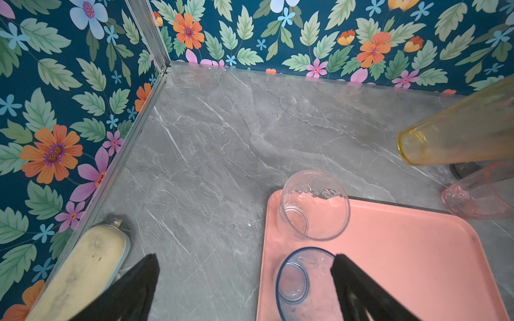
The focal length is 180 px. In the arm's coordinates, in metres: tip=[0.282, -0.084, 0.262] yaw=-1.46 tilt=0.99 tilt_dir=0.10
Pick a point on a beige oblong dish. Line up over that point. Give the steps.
Beige oblong dish: pixel (83, 272)
Spot straight below the gripper: (246, 268)
Offset right in the picture: about -0.251 m
Offset up in the picture: about -0.005 m
Picture right, in the arm's axes = (cos(yaw), sin(yaw)) = (cos(-1.46), sin(-1.46)) = (0.111, -0.994)
Picture up, in the arm's axes = (-sin(yaw), cos(yaw)) = (0.994, 0.111)
Move = offset right * picture right + offset up * picture up = -0.251 * (0.111, -0.994) + (-0.005) * (0.994, 0.111) = (-0.033, 0.249) m
Goal = tip + move = (0.282, -0.084) + (-0.033, 0.249) = (0.249, 0.165) m
Distance to move = sqrt((-0.033)^2 + 0.249^2) = 0.251 m
Already lined up (within 0.02 m)? 0.251 >= 0.02, so no
